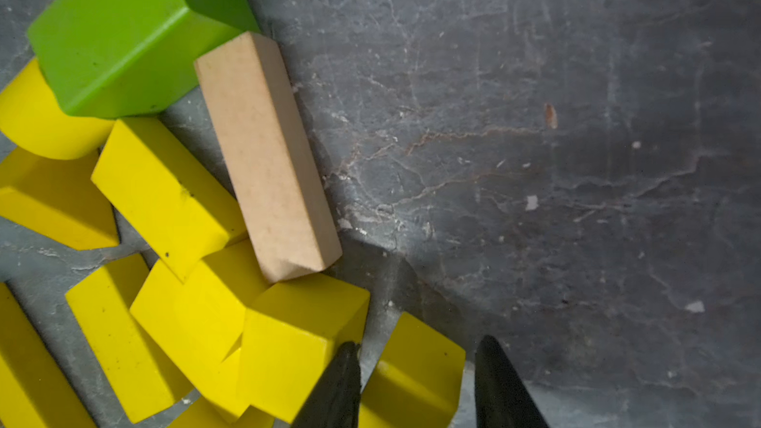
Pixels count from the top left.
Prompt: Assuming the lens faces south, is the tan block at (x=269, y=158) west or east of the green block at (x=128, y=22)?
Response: West.

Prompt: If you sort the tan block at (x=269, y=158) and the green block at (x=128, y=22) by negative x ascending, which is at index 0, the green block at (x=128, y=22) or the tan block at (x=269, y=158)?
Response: The tan block.

